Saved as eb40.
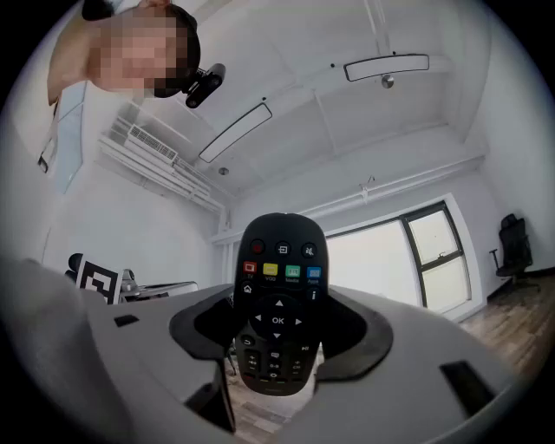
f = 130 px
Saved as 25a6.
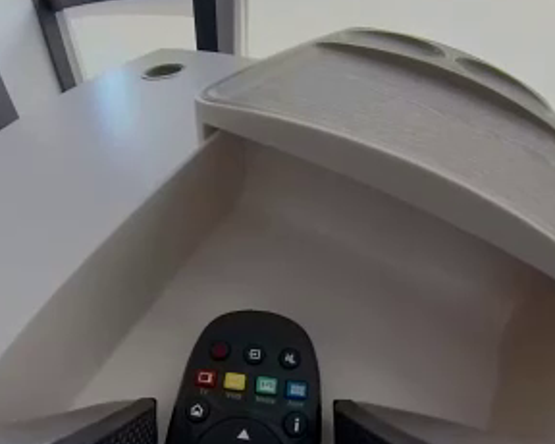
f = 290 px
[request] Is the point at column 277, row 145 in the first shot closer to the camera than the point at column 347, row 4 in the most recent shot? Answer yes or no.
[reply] No.
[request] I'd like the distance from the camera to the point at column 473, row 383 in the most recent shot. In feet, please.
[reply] 0.4 ft.
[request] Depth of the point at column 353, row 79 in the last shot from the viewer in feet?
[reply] 0.5 ft.
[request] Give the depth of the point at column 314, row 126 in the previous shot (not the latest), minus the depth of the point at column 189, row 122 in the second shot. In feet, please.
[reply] 5.1 ft.
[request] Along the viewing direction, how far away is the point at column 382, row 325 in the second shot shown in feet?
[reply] 0.5 ft.
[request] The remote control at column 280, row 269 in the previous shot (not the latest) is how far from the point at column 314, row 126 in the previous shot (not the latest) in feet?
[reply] 8.0 ft.
